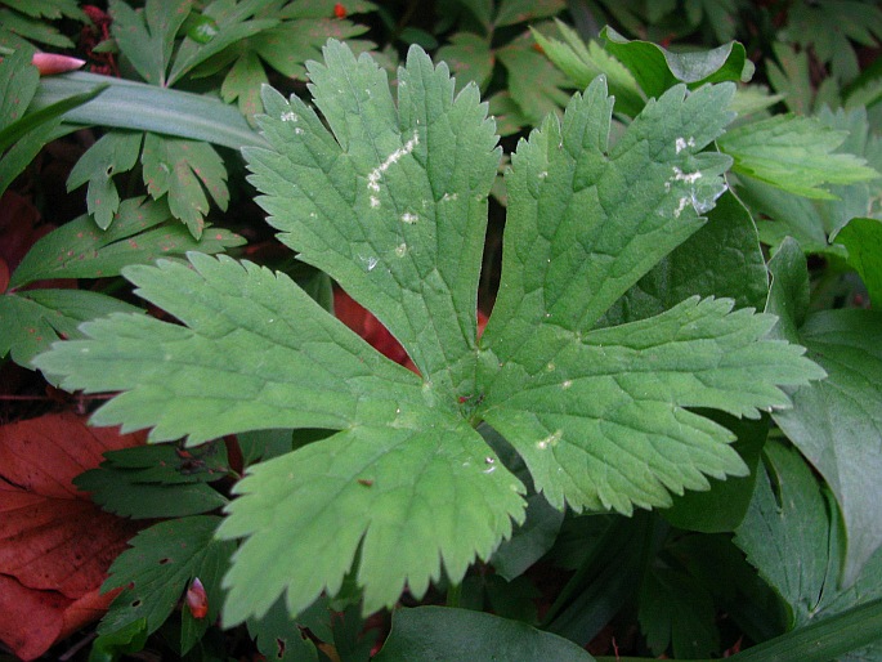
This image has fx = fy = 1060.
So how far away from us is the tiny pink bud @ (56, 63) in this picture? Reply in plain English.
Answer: 20.0 centimetres.
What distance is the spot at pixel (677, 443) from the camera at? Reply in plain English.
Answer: It's roughly 15.2 centimetres from the lens.
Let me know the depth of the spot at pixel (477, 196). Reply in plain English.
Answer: 17.2 centimetres.
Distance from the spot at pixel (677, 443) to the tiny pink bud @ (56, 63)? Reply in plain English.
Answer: approx 13.5 centimetres
